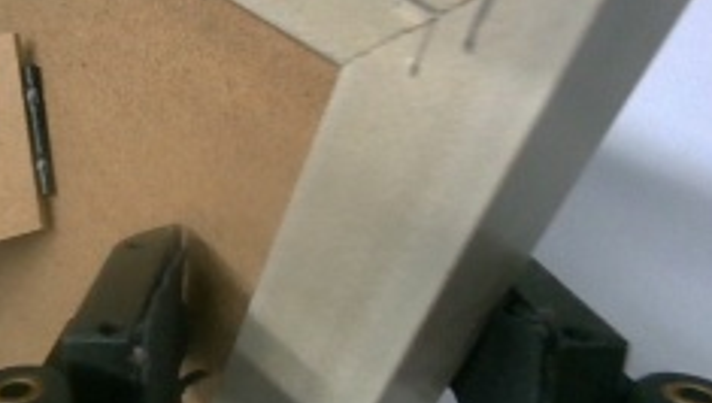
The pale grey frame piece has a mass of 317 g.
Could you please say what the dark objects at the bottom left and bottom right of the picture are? The gripper's fingers
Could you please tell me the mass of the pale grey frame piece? 317 g
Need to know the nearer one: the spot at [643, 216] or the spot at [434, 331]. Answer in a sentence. The spot at [434, 331] is closer to the camera.
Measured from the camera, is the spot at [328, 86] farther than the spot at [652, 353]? no
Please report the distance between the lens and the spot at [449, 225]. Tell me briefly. 2.7 inches or so.
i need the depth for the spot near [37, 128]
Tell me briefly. Looks like 5.9 inches.
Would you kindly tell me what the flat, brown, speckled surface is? A brown fibreboard panel
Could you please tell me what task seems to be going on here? Gripping a picture frame
